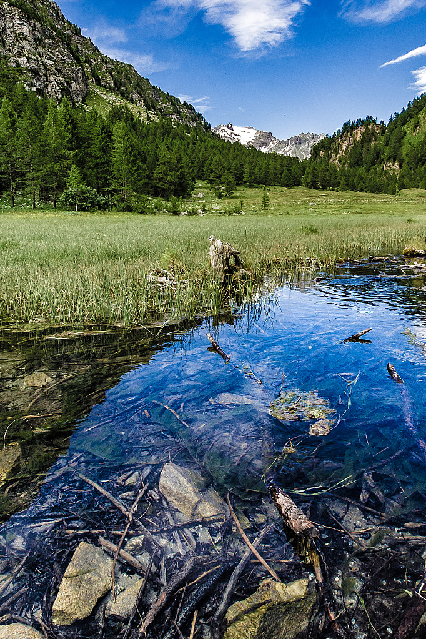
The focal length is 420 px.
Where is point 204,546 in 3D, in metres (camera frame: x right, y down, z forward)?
(-0.06, 1.49, 3.03)

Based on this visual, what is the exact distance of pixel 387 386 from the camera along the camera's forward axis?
551 cm

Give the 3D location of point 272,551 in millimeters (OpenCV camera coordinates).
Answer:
(392, 1504, 2992)

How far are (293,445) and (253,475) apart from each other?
61 centimetres

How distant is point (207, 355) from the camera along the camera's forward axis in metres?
6.63

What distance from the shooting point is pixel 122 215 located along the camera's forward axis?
44.5 m

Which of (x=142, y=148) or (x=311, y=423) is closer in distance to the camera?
(x=311, y=423)

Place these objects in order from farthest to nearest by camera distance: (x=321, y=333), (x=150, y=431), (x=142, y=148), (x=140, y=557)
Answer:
1. (x=142, y=148)
2. (x=321, y=333)
3. (x=150, y=431)
4. (x=140, y=557)

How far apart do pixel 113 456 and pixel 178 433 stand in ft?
2.27

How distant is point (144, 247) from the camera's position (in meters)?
16.0

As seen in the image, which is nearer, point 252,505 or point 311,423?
point 252,505

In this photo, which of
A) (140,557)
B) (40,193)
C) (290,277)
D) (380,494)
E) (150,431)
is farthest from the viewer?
(40,193)

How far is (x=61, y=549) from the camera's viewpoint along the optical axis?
292cm

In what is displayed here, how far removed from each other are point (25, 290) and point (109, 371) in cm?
458

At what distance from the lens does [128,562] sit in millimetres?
2874

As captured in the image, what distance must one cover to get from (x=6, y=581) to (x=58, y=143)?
5726 cm

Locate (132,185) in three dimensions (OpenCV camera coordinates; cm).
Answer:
(-1207, -2067, 6100)

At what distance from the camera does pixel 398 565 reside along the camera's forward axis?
288 centimetres

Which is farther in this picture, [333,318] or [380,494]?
[333,318]

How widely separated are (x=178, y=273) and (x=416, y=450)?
9.48 metres

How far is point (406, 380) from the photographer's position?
5.71 meters

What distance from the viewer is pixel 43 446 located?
4.11 metres

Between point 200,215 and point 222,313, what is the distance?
1599 inches
